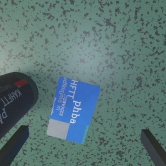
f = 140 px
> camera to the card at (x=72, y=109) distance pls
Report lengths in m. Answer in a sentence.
In this image, the depth of the card at (x=72, y=109) is roughly 0.184 m.
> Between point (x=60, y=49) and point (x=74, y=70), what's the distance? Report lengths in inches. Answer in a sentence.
Between point (x=60, y=49) and point (x=74, y=70), the distance is 1.2 in.
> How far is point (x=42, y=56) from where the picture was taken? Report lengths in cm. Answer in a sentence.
The range from the camera to point (x=42, y=56) is 17.0 cm.
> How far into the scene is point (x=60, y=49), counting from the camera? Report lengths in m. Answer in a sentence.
The distance between the lens and point (x=60, y=49) is 0.167 m.
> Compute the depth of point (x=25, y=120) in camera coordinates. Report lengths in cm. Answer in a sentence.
The range from the camera to point (x=25, y=120) is 19.2 cm.
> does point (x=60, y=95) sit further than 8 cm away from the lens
Yes.
